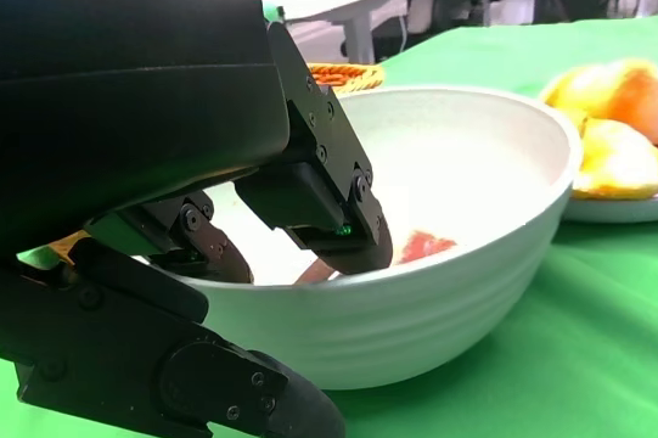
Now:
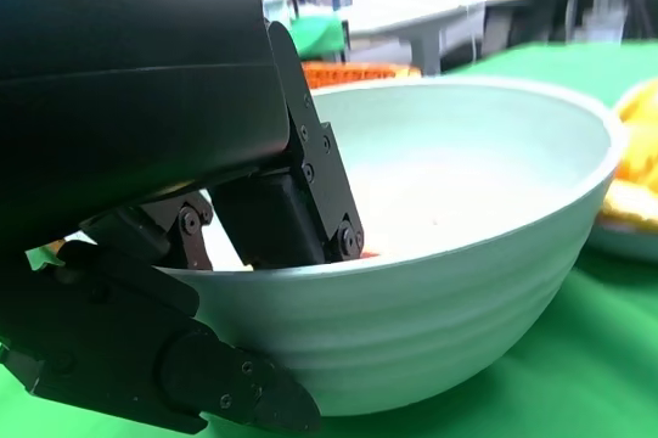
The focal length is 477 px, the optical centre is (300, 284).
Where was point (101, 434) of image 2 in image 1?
hidden
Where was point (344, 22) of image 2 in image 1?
[279, 8]
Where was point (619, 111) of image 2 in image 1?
[544, 98]
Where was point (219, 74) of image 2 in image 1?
on the gripper
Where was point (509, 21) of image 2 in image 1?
out of view
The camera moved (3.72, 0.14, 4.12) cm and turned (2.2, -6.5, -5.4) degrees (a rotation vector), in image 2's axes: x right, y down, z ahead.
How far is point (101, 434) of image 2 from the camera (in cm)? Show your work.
Same point in image 1: hidden, so can't triangulate
Estimated depth ≈ 21.2 cm
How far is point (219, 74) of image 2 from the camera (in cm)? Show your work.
Same point in image 1: it moves with the camera, so can't triangulate
Estimated depth ≈ 8.6 cm
